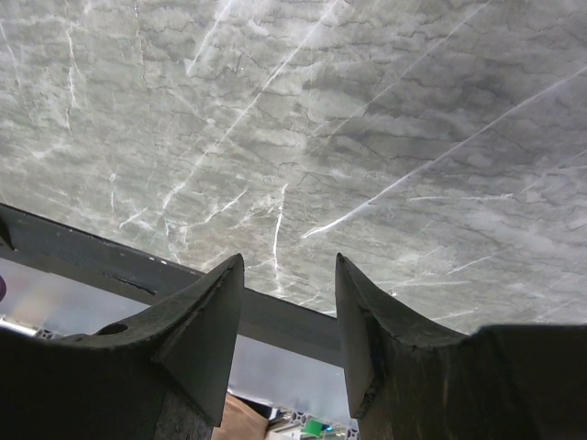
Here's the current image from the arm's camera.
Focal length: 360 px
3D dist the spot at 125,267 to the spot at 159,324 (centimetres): 30
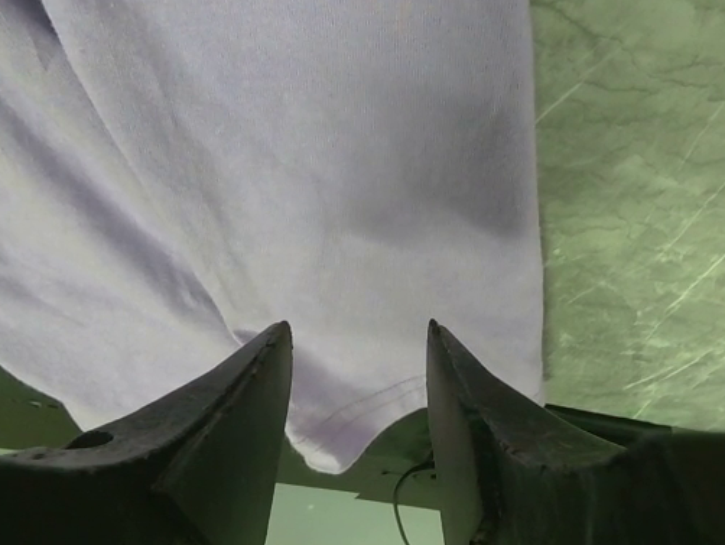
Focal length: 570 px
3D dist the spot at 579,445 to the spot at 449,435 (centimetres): 3
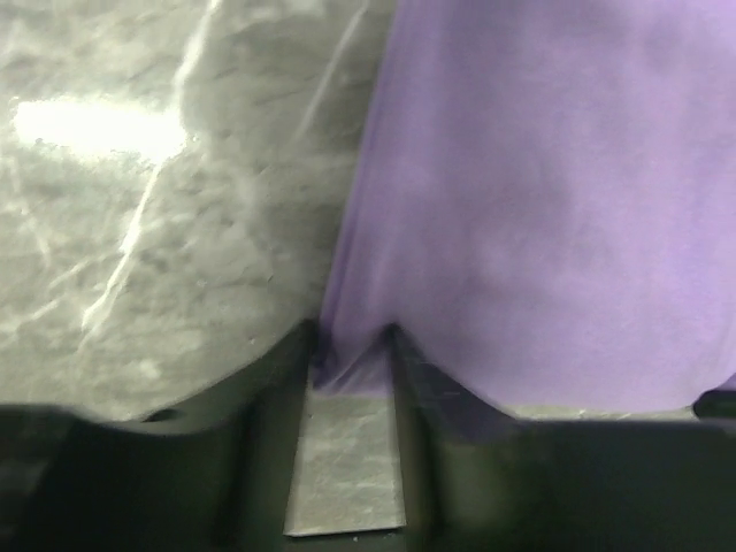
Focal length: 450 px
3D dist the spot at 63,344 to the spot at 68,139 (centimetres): 6
